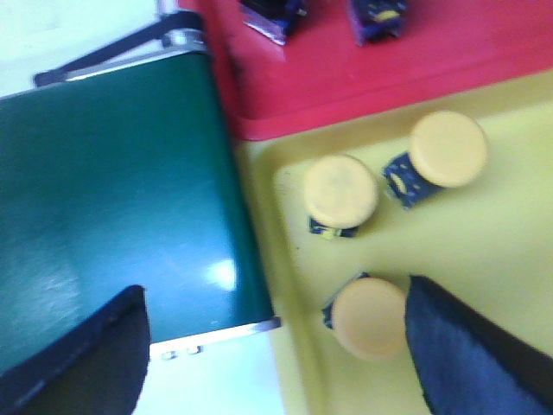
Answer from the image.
### Of the two upright gridlines in a rule-of-thirds overlay, which one, right or left, is more distant from the yellow tray at (479, 238)?
Left.

### Rotate the picture 90 degrees clockwise: which edge, top or bottom, is the yellow tray at (479, 238) now closer to?
Bottom.

### Is the gripper's right side, from the camera's view, the side facing the yellow button at (448, 147)?
Yes.

### To move the red tray at (460, 45) farther from the middle of the picture, which way would it have to go, left or right?
Right.

